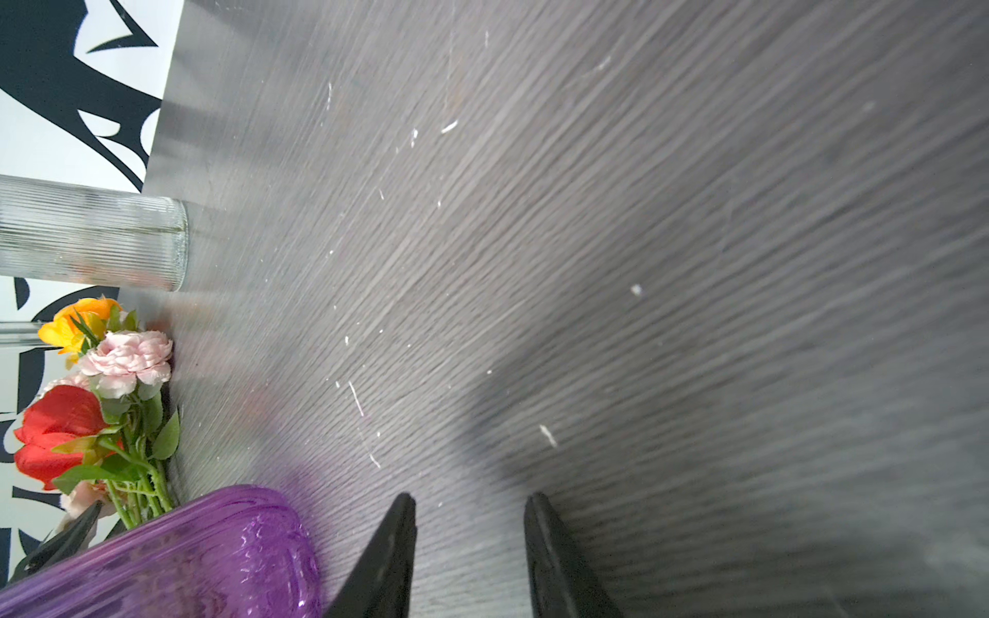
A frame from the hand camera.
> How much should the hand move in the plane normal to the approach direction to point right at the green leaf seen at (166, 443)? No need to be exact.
314 millimetres left and 183 millimetres down.
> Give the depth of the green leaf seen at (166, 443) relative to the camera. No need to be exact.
352 millimetres.
